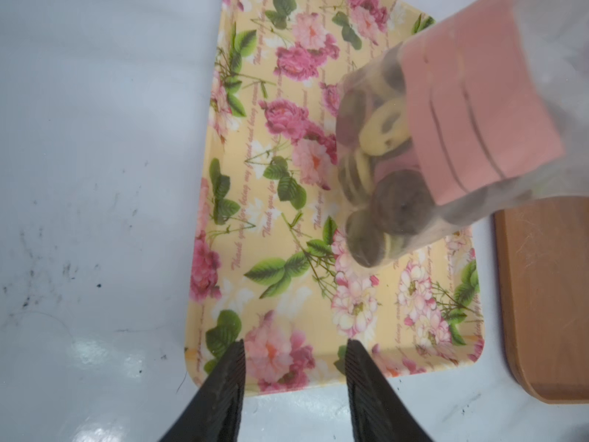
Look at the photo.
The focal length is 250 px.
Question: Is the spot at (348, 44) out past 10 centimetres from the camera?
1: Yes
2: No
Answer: 1

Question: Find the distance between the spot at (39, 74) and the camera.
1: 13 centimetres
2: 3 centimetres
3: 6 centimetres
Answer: 1

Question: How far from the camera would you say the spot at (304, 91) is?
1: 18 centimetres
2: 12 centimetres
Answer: 1

